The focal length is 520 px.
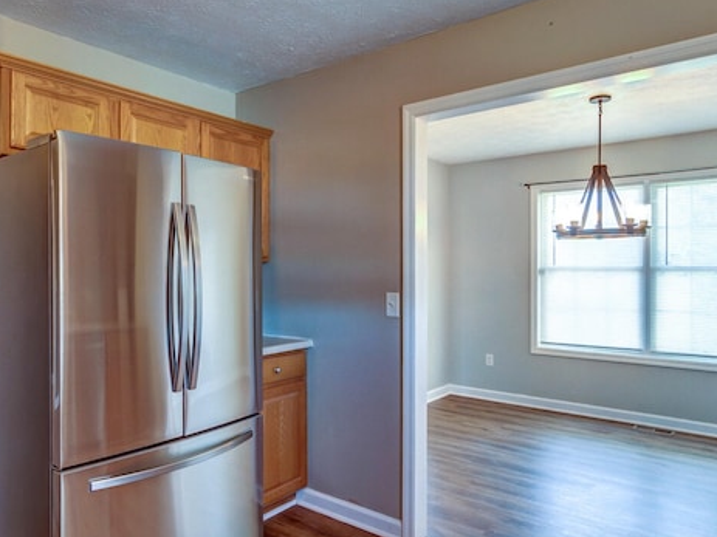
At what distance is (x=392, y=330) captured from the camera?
268cm

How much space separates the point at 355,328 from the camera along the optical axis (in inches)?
111

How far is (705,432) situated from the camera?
4.35 metres

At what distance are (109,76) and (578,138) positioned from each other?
3.75 m

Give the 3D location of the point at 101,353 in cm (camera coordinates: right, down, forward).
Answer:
(-91, 30, 180)

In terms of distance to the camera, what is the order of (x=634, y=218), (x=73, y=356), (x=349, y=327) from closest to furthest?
1. (x=73, y=356)
2. (x=349, y=327)
3. (x=634, y=218)

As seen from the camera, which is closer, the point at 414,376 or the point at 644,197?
the point at 414,376

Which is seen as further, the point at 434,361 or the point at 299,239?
the point at 434,361

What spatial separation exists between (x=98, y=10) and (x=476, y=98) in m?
1.73

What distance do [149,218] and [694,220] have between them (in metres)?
4.44

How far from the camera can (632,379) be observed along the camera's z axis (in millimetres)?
4698

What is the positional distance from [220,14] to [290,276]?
1483 mm

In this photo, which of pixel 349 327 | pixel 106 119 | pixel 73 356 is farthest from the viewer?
pixel 349 327

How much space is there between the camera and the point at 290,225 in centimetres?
311

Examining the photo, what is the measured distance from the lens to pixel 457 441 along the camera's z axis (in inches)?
163

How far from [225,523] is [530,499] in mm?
1845

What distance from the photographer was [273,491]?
110 inches

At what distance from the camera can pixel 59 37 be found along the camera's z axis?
241 centimetres

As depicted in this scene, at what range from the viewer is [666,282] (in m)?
4.64

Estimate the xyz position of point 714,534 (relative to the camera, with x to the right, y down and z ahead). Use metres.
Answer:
(1.81, 1.35, 2.78)

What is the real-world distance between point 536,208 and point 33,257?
4.51m

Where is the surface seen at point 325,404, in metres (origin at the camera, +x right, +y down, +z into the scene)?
(-0.19, 0.77, 2.94)

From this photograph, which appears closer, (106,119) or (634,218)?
(106,119)
